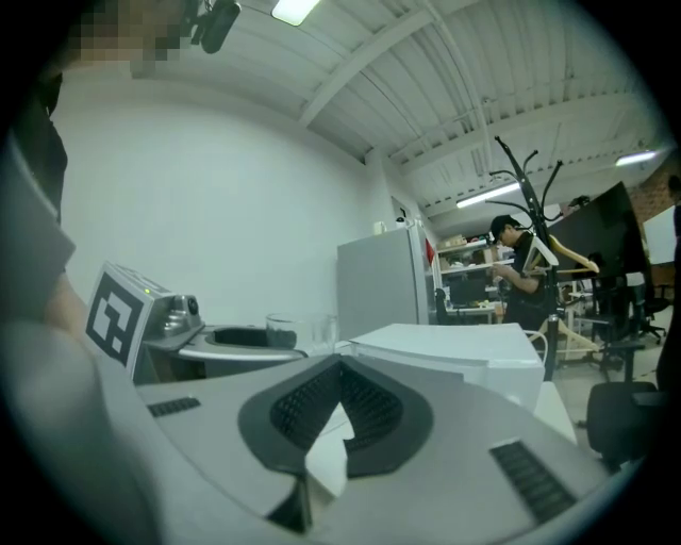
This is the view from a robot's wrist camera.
depth of the cup at pixel (287, 329) (centimetres)	11.8
